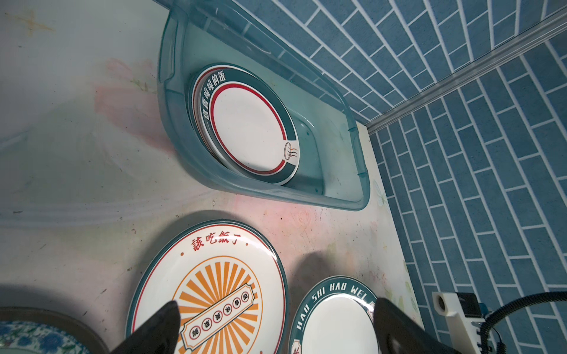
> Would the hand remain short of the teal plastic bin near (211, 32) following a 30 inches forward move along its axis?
no
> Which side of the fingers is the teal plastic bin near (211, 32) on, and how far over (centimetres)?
11.4 centimetres left
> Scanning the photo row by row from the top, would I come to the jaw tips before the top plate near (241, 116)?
no
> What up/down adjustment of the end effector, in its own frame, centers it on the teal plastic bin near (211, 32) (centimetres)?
16.1 centimetres up
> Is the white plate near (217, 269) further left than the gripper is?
yes
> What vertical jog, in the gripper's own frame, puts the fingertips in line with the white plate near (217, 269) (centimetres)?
9.9 centimetres down
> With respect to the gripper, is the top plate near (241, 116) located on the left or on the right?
left
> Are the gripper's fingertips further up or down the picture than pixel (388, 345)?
up
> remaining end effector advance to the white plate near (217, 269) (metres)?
0.109 metres
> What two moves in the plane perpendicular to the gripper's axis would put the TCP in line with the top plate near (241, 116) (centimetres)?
5.7 centimetres left; 4.4 centimetres up
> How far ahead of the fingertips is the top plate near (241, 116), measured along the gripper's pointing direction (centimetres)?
26.5 centimetres
